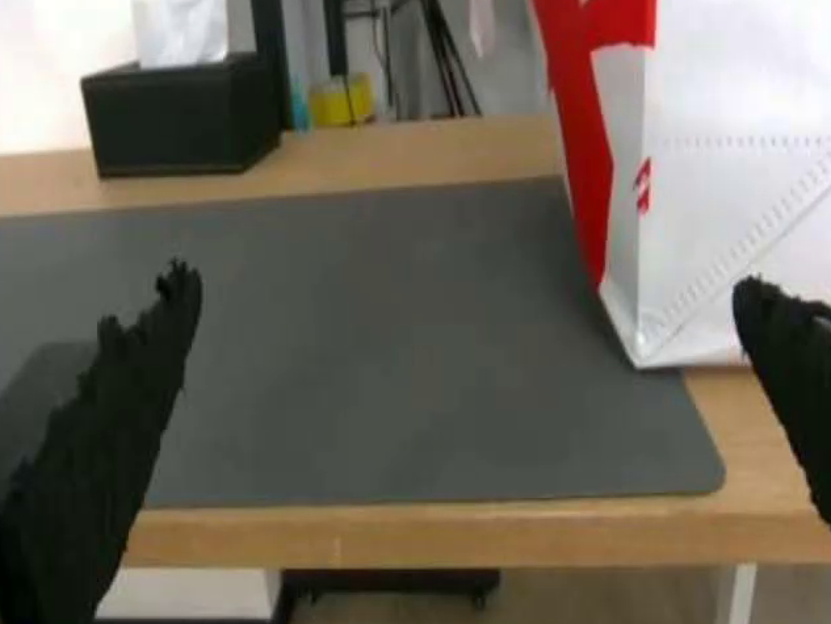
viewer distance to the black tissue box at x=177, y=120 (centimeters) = 76.1
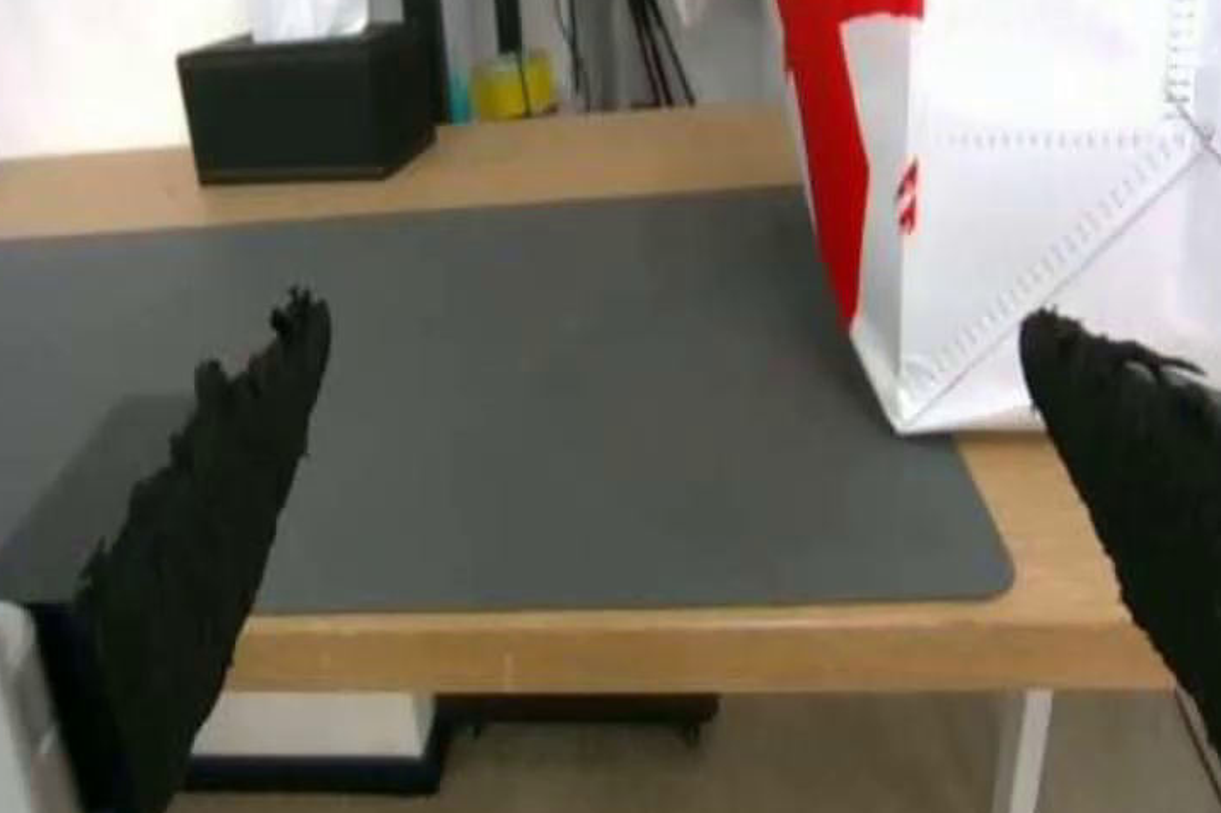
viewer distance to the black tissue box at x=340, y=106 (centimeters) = 75.4
